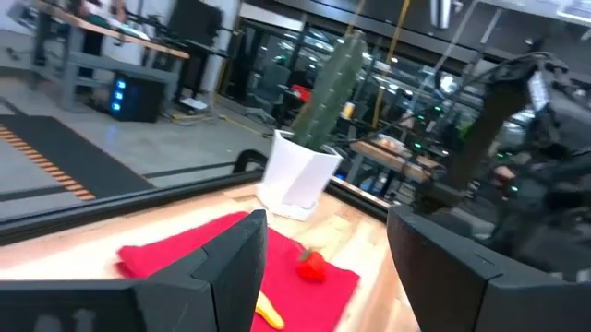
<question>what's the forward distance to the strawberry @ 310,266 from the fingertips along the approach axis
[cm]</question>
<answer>24.4cm</answer>
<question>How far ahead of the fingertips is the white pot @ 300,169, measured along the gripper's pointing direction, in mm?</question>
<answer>420mm</answer>
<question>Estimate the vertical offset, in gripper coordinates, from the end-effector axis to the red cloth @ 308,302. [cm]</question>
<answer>23.2cm down</answer>
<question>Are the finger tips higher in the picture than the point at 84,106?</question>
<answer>no</answer>
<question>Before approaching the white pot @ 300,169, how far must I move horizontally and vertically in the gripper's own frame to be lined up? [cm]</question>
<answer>0.8cm left, 13.3cm down</answer>
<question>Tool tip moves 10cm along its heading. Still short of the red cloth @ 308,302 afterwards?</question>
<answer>yes</answer>
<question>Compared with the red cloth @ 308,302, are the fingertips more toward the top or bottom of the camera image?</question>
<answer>top</answer>
